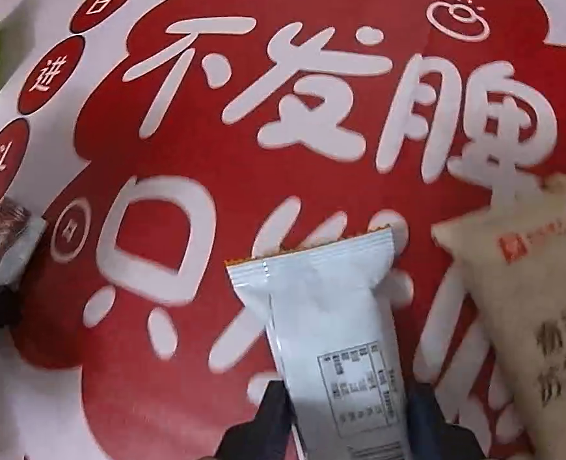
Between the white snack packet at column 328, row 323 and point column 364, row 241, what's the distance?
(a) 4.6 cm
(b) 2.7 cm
b
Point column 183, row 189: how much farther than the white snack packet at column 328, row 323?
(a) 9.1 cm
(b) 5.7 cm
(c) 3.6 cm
b
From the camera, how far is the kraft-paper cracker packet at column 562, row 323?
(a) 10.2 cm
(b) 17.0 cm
a
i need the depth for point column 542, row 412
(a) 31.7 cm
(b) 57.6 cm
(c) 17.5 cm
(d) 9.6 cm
d
